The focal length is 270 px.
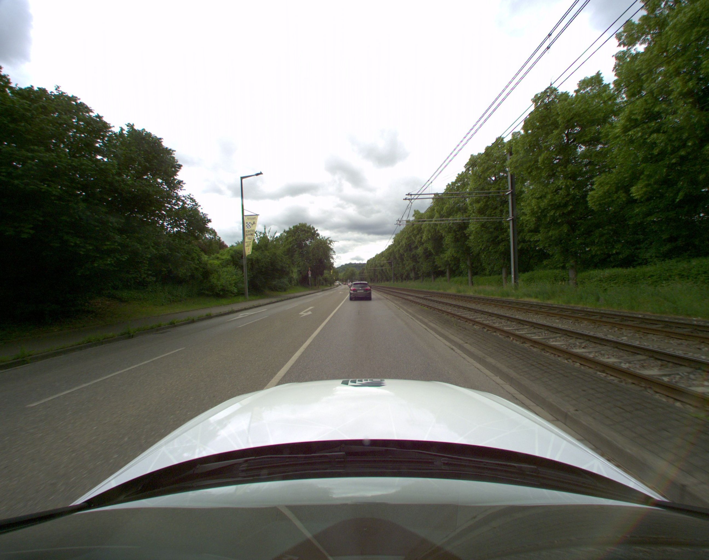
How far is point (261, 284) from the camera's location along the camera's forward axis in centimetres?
3103

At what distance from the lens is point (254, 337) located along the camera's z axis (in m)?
7.38

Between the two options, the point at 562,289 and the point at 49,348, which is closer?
the point at 49,348

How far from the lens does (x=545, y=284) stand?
1654 centimetres

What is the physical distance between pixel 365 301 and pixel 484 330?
542 inches

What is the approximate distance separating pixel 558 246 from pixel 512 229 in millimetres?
4059

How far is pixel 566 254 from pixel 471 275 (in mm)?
15686

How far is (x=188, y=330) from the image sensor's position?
969cm

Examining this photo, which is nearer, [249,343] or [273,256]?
[249,343]

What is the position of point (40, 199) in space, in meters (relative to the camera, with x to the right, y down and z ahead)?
(-8.63, -2.11, 7.18)

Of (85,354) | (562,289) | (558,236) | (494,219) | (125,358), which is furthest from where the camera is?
(494,219)

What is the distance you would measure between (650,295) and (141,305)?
22.7 m

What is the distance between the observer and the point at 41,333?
840cm

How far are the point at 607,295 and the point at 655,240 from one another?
398cm

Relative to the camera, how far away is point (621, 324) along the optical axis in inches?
297

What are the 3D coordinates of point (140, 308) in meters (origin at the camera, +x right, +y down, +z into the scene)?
(-11.39, 1.57, 13.82)

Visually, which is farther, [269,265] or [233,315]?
[269,265]

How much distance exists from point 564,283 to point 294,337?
17.6 meters

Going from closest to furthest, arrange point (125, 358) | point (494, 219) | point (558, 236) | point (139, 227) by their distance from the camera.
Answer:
point (125, 358), point (139, 227), point (558, 236), point (494, 219)

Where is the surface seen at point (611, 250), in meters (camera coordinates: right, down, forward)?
(14.31, -1.58, 15.06)

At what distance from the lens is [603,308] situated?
34.8 ft

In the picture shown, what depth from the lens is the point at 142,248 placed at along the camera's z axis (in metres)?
9.80

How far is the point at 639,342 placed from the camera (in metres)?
5.66
